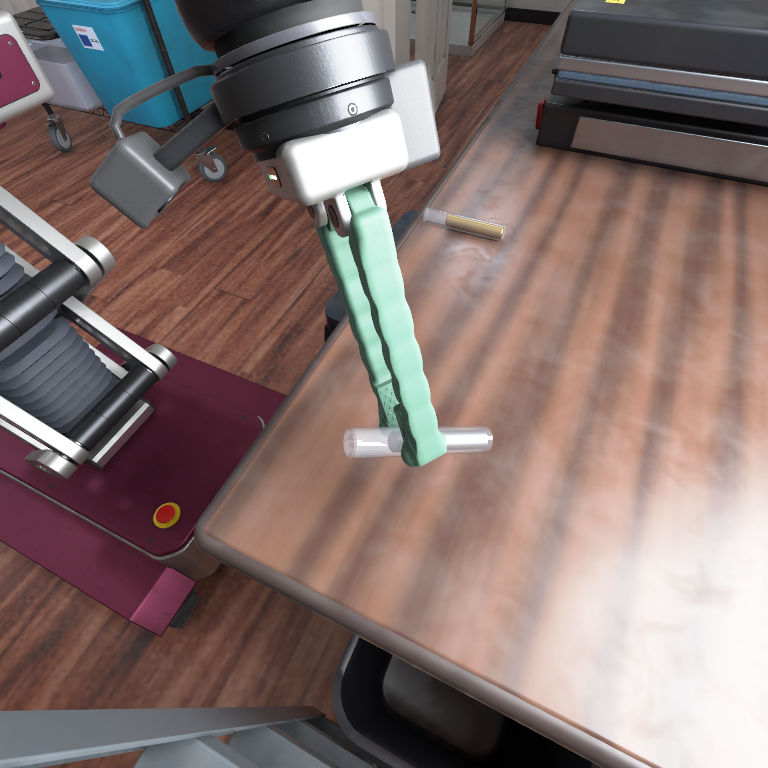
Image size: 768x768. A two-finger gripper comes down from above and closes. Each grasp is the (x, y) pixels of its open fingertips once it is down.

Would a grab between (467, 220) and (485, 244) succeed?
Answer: Yes

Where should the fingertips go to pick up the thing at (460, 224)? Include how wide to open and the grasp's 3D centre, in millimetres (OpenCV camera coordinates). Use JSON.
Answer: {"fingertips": [[464, 244], [483, 219]], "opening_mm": 57, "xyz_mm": [108, -183, 524]}

